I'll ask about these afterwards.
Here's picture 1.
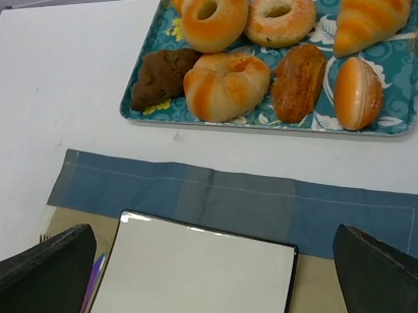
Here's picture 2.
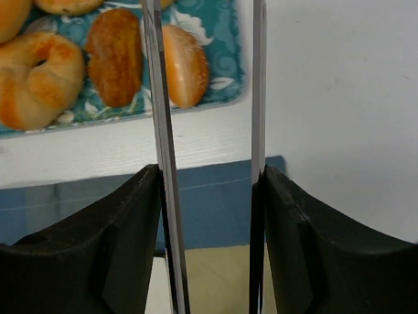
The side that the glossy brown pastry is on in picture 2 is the left.
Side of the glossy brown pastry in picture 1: right.
